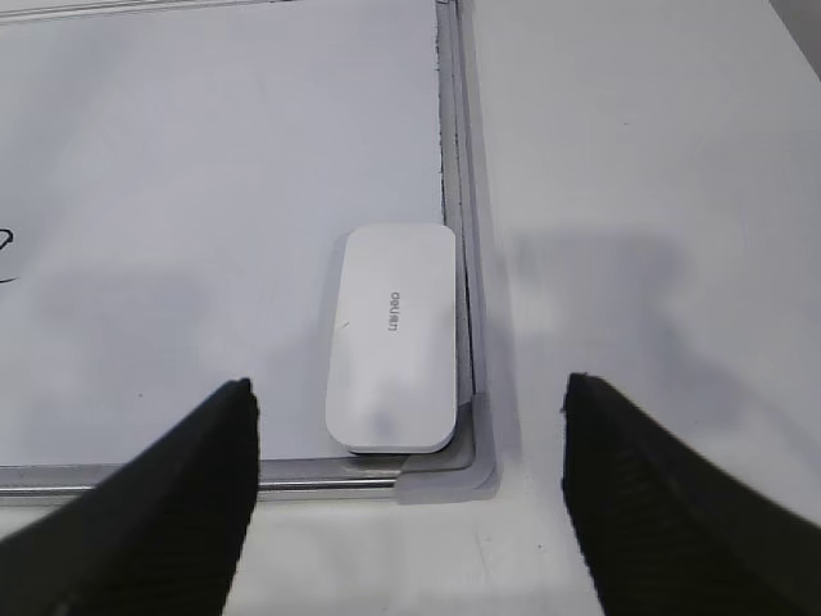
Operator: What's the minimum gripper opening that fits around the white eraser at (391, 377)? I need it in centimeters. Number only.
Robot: 6.0
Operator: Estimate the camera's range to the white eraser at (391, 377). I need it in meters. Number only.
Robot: 0.293
